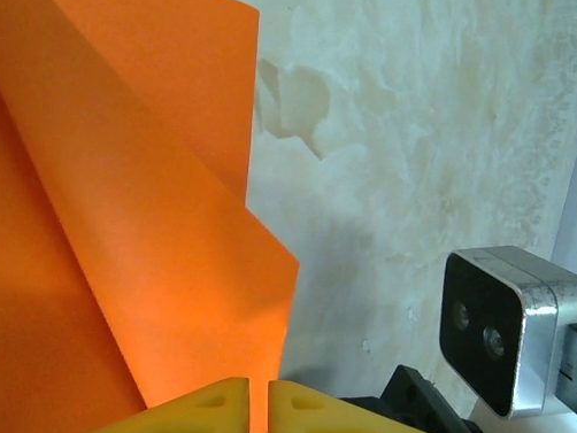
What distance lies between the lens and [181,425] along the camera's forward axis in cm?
6.9

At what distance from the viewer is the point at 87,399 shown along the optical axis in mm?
104

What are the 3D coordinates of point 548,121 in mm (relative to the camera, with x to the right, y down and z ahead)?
(254, -93, 463)

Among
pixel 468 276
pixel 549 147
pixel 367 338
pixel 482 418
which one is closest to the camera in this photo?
pixel 468 276

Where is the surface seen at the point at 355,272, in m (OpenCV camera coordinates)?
(0.030, 0.025, 0.205)

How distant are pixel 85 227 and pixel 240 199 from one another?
5.6 centimetres

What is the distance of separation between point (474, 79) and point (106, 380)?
0.263 meters

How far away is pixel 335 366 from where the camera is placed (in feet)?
0.670

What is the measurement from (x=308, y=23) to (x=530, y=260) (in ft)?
0.339

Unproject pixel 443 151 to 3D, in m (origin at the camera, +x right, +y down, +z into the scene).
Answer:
(0.086, -0.036, 0.261)

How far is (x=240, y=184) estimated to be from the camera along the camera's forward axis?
0.137 meters

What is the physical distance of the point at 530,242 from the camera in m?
0.499

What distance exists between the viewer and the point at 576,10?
474 millimetres

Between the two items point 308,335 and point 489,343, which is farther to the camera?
point 308,335

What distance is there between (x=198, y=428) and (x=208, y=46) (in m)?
0.093

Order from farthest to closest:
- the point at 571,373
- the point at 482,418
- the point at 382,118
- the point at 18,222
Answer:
the point at 382,118 > the point at 482,418 > the point at 571,373 > the point at 18,222

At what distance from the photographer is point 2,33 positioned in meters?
0.078

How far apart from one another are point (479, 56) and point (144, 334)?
0.264m

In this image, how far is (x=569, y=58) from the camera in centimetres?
48.9

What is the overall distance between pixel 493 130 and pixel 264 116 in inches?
9.53

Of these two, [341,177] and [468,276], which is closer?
[468,276]

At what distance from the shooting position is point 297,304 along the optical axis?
17.3cm
